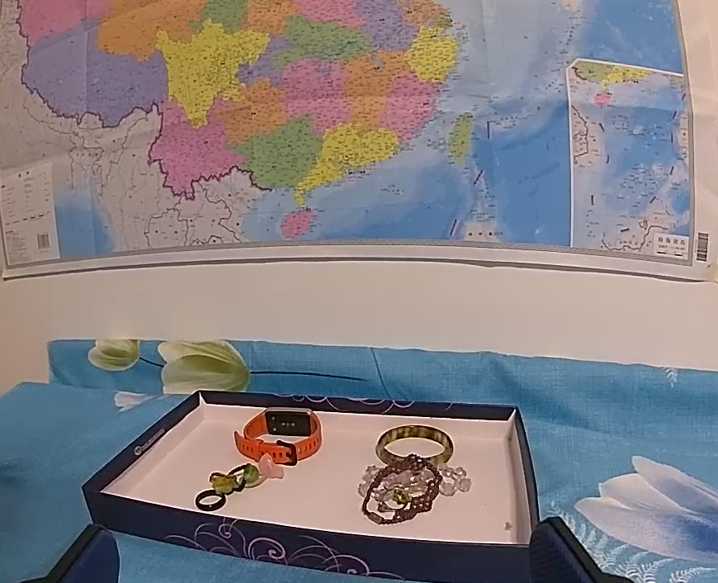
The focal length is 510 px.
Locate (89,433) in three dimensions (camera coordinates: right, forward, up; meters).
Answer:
(-0.263, 0.428, -0.130)

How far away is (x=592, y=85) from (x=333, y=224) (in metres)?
0.305

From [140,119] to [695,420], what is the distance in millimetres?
704

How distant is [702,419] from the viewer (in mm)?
425

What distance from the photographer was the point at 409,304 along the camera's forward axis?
0.519 m

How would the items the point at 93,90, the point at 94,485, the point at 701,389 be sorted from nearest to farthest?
the point at 94,485, the point at 701,389, the point at 93,90

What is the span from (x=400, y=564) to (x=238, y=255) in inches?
15.54

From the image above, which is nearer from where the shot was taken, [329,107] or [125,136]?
[329,107]

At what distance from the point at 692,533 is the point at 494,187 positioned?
349 mm

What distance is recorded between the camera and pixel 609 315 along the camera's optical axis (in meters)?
0.470

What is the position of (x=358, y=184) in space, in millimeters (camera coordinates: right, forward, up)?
(1, 509, 109)

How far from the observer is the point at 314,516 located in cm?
31.3

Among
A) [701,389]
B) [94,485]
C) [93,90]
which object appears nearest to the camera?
[94,485]

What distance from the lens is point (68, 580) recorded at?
69mm

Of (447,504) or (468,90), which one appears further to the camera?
(468,90)

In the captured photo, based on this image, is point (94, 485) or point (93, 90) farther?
point (93, 90)

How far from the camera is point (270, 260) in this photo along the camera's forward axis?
547mm

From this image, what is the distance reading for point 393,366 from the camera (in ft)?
1.670

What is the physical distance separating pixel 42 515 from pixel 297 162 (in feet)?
1.340

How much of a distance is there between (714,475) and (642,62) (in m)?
0.387

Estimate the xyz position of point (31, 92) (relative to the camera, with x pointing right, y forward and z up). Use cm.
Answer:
(-45.8, 58.5, 31.6)

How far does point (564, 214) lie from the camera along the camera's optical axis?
0.465m

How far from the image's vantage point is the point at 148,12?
1.716 feet
